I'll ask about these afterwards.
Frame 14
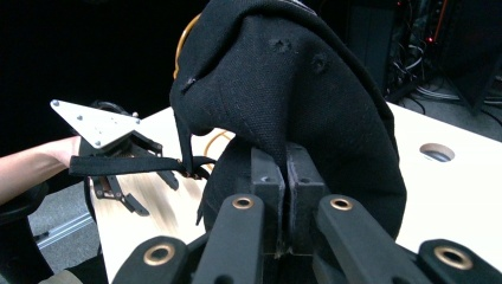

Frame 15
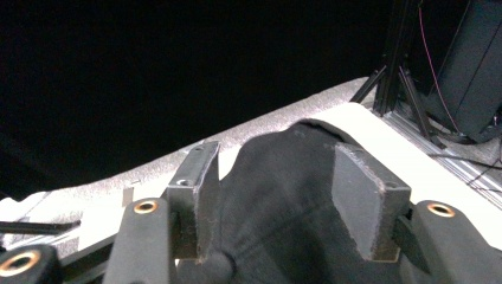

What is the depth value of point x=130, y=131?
Judging by eye, point x=130, y=131 is 1108 millimetres from the camera.
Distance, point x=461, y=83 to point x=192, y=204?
distance from point x=461, y=83 to point x=192, y=204 is roughly 1445 millimetres
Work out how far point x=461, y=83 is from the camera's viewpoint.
Measured from the camera, point x=461, y=83 is 1128 millimetres away.
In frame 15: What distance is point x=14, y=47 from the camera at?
Measured from the camera, point x=14, y=47 is 788 millimetres away.
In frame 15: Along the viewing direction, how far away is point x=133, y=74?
The distance from the camera to point x=133, y=74 is 957 millimetres.
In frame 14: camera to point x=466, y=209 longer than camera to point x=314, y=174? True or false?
true
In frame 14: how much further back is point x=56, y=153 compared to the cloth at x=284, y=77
The difference in camera distance, point x=56, y=153 minus the cloth at x=284, y=77, is 284 millimetres.
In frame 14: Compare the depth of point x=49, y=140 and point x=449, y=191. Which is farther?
Of point x=49, y=140 and point x=449, y=191, the more remote from the camera is point x=49, y=140.
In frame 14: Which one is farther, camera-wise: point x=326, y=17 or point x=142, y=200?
Of point x=326, y=17 and point x=142, y=200, the one with the larger depth is point x=326, y=17.
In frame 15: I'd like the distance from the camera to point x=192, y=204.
Looking through the camera, point x=192, y=204 is about 72 millimetres away.
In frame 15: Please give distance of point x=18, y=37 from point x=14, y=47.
Going straight from point x=18, y=37 to point x=14, y=47 covers 39 millimetres.
